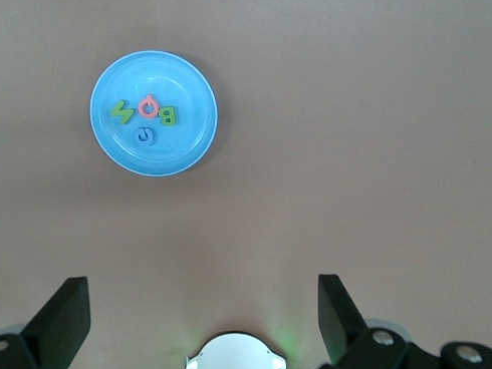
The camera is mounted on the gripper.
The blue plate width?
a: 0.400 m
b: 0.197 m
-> b
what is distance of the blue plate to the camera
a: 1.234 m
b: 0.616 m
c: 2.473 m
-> b
